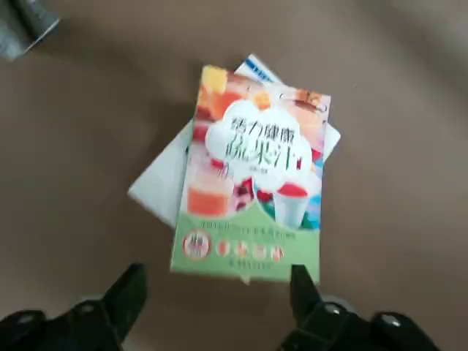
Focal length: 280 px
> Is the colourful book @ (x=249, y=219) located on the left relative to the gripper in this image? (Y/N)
N
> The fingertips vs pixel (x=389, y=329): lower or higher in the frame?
higher
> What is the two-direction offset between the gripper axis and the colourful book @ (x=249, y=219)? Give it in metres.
0.022 m right, 0.020 m down
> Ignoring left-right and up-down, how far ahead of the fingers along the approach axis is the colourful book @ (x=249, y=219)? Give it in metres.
approx. 0.183 m
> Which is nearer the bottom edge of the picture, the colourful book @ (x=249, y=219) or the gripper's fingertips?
the gripper's fingertips
